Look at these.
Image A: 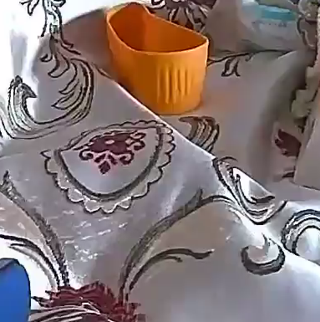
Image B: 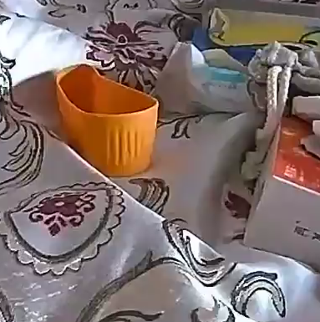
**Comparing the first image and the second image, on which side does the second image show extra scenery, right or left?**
Right

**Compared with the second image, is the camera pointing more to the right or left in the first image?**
Left

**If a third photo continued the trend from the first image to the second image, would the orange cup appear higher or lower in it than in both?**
Lower

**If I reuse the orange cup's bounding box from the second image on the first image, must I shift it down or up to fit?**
Up

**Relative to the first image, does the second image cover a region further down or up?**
Up

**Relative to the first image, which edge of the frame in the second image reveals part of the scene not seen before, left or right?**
Right

